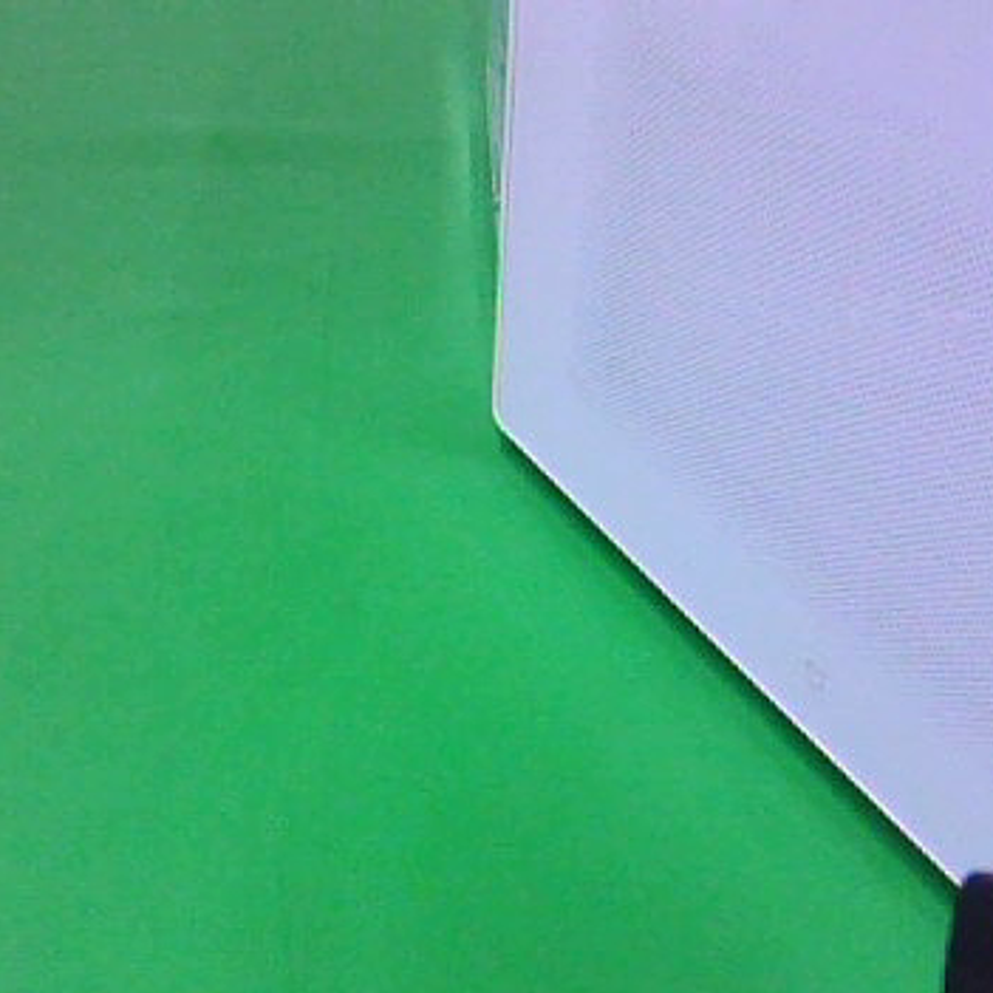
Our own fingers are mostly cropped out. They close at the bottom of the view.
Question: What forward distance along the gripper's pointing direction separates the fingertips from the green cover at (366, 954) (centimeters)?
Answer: 24.5

